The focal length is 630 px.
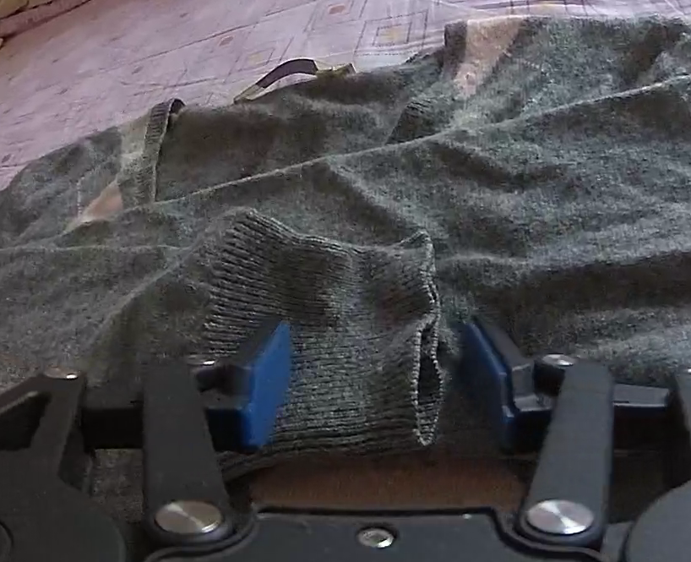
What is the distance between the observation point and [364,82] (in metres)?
0.27

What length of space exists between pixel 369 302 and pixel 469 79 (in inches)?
4.74

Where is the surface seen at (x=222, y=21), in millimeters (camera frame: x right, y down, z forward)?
(-92, -187, 428)

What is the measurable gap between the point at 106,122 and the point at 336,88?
0.19 meters

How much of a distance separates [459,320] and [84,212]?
0.21 meters

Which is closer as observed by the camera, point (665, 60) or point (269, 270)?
point (269, 270)

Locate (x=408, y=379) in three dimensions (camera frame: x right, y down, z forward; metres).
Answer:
(0.015, 0.024, 0.151)

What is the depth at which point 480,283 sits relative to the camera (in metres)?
0.17

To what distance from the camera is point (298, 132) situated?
0.857 feet

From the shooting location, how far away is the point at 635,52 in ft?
0.70

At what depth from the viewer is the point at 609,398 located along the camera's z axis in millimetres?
84

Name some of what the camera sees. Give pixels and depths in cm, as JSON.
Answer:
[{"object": "sweater", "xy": [540, 209], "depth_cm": 18.1}, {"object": "ribbed sleeve cuff", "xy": [336, 300], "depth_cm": 17.8}]

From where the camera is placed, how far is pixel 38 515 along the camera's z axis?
0.06 m

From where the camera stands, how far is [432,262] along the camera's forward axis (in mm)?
177

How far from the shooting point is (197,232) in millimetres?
238

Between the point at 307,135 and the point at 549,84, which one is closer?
the point at 549,84

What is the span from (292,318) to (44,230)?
18.8cm

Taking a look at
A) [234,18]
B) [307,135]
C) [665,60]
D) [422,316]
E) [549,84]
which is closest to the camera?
[422,316]
